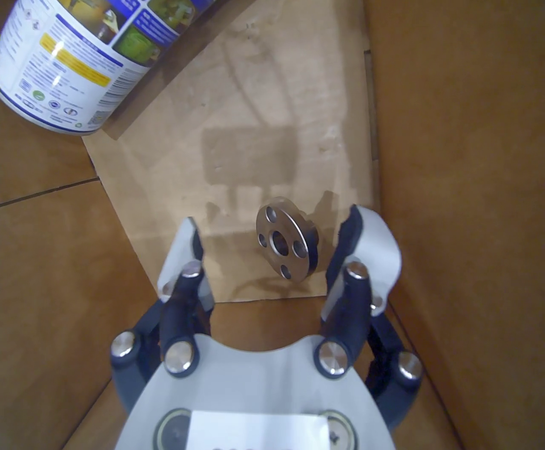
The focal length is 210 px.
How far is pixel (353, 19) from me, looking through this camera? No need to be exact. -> 104mm
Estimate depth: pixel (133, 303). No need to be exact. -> 195mm
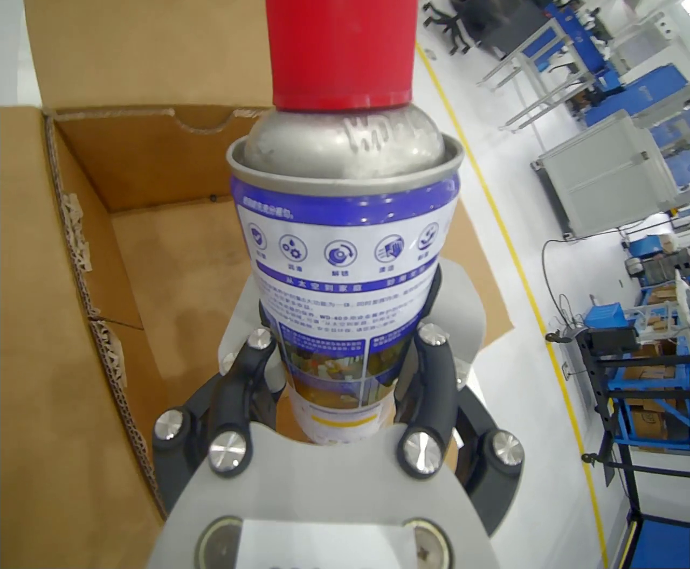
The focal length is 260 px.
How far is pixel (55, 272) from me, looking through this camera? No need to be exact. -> 146mm
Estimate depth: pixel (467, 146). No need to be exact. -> 2119mm
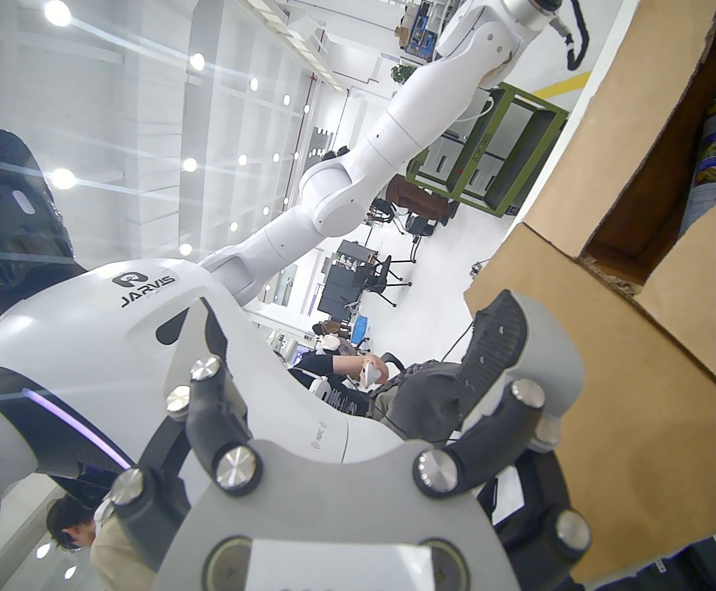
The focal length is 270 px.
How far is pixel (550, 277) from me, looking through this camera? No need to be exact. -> 230mm
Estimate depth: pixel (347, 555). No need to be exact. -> 46mm
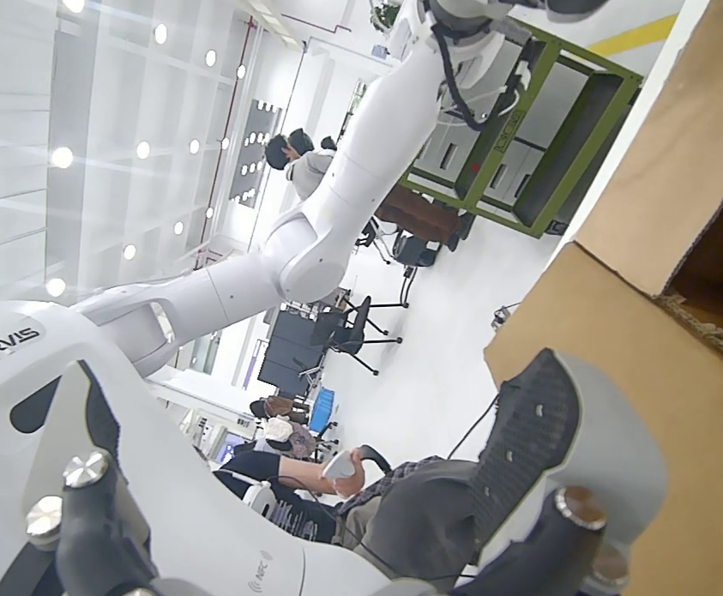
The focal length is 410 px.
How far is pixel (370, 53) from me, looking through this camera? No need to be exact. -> 5830mm
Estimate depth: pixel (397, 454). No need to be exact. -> 2606mm
